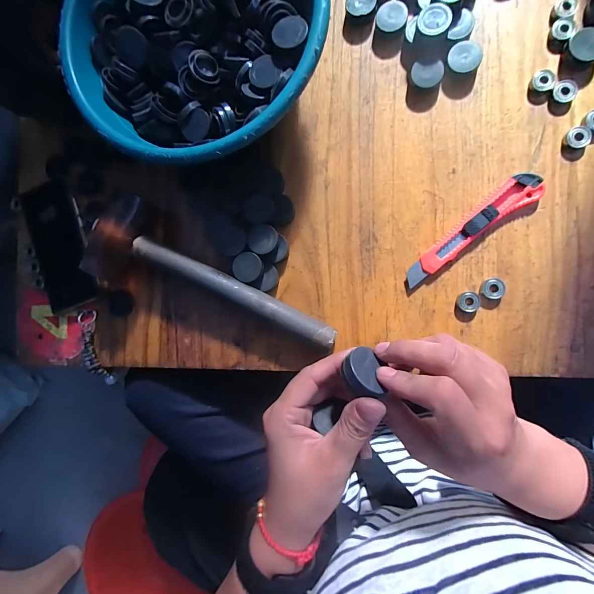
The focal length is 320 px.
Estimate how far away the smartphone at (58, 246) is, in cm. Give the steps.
Opposite edges: (43, 183), (78, 306)
Physical size across the view ≈ 16.2 cm
Size in pixels = √((78 - 43)² + (306 - 183)²) = 128 px
Distance from the camera = focal length · physical size / size in pixels = 320 · 16.2 / 128 = 40.5 cm
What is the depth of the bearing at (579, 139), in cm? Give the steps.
Opposite edges: (564, 138), (592, 138)
Physical size across the view ≈ 2.7 cm
Size in pixels = 592 - 564 = 28 px
Distance from the camera = focal length · physical size / size in pixels = 320 · 2.7 / 28 = 30.9 cm
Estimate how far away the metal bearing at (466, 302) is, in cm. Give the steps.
Opposite edges: (455, 302), (481, 302)
Physical size across the view ≈ 2.6 cm
Size in pixels = 481 - 455 = 26 px
Distance from the camera = focal length · physical size / size in pixels = 320 · 2.6 / 26 = 32.0 cm
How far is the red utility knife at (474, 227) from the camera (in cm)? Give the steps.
Opposite edges: (406, 274), (541, 177)
Physical size across the view ≈ 17.1 cm
Size in pixels = √((541 - 406)² + (274 - 177)²) = 166 px
Distance from the camera = focal length · physical size / size in pixels = 320 · 17.1 / 166 = 33.0 cm
